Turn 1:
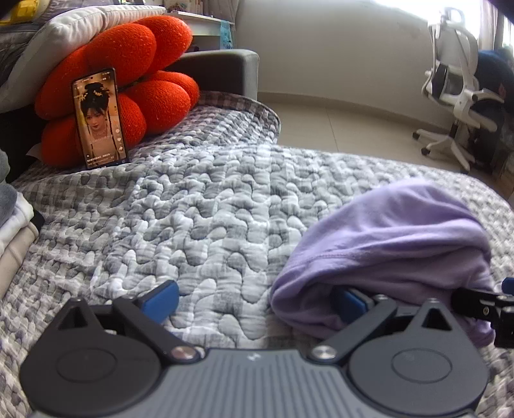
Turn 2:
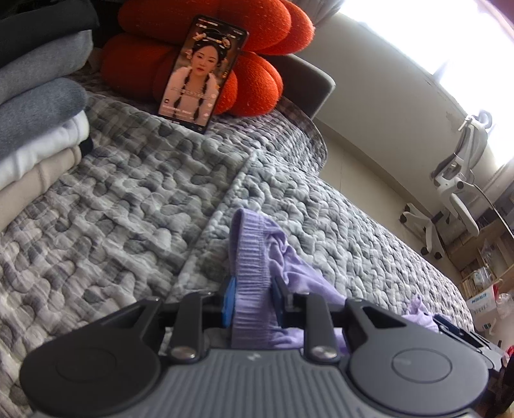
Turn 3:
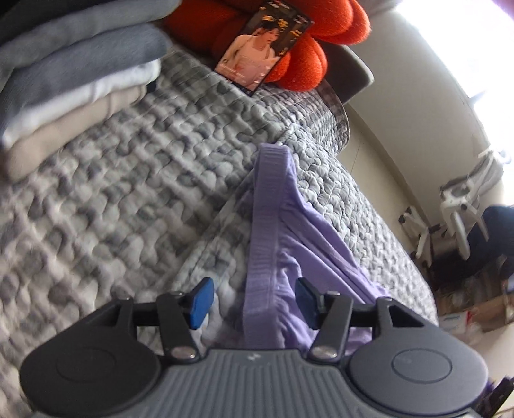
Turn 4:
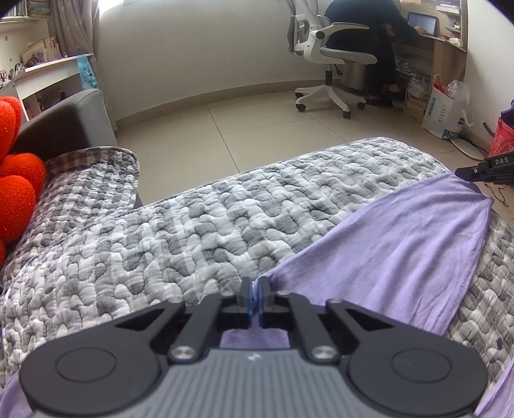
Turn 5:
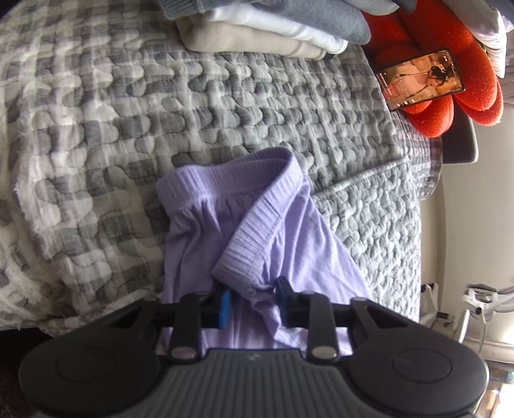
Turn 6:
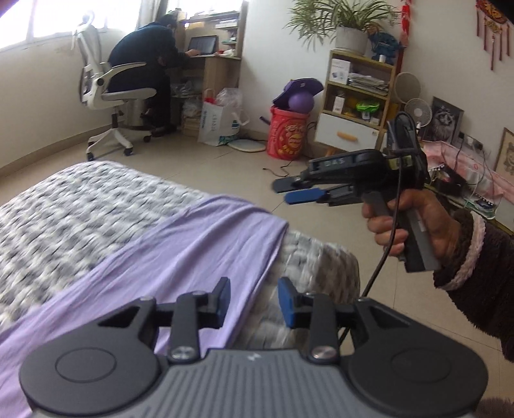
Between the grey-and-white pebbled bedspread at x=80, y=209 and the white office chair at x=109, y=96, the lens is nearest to the grey-and-white pebbled bedspread.
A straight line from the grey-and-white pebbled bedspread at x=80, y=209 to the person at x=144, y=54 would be 153.7 centimetres long.
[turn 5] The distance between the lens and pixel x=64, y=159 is 10.9 centimetres.
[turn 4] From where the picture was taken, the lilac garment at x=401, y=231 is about 18.0 centimetres away.
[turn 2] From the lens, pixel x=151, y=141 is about 22.1 centimetres away.
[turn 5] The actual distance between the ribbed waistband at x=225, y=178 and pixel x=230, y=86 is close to 8.8 centimetres.
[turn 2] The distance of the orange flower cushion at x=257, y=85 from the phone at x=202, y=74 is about 10.8 centimetres.
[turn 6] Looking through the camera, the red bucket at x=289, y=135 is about 141.5 centimetres away.
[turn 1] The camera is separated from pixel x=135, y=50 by 25.6 centimetres.
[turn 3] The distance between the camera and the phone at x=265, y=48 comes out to 26.1 centimetres.
